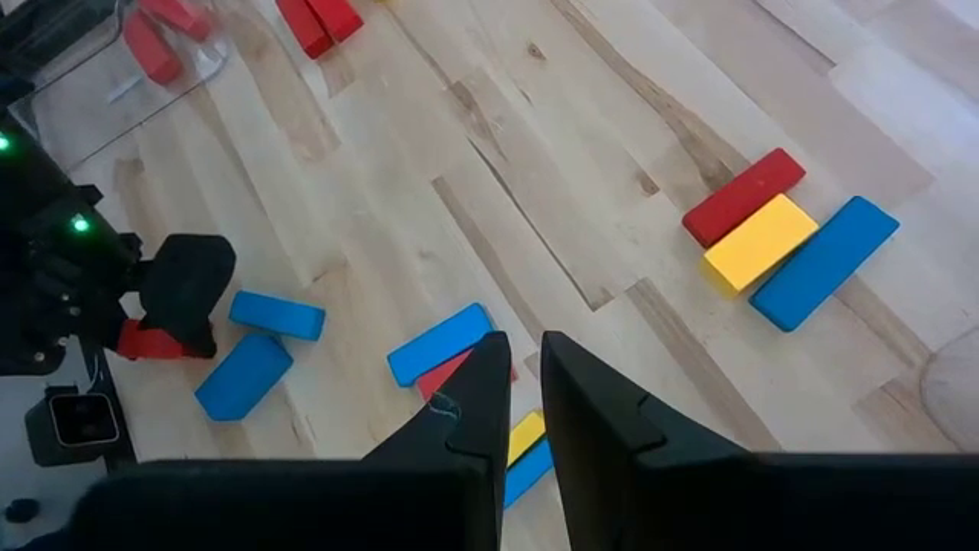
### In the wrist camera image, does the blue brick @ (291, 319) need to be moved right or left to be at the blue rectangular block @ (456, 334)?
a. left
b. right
b

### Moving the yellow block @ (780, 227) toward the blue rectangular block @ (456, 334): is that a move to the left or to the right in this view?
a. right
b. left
b

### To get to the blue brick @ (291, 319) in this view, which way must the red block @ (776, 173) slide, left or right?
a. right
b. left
b

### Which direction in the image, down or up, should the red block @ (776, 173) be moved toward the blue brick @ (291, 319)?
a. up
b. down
b

